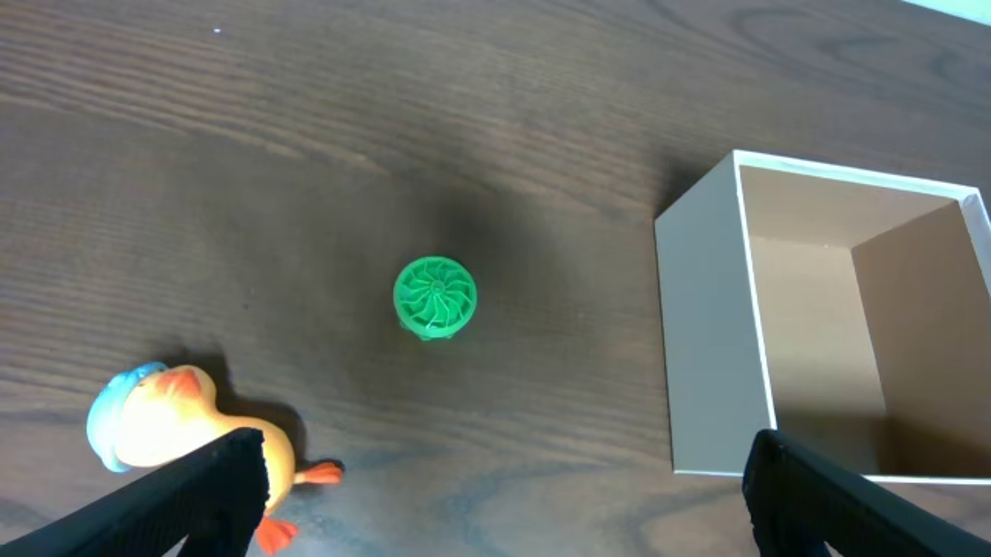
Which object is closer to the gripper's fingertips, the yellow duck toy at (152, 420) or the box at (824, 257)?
the yellow duck toy
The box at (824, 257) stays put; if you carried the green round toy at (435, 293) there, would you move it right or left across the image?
right
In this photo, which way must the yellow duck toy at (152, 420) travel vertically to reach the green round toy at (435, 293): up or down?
up
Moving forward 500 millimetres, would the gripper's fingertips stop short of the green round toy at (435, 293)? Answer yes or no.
no
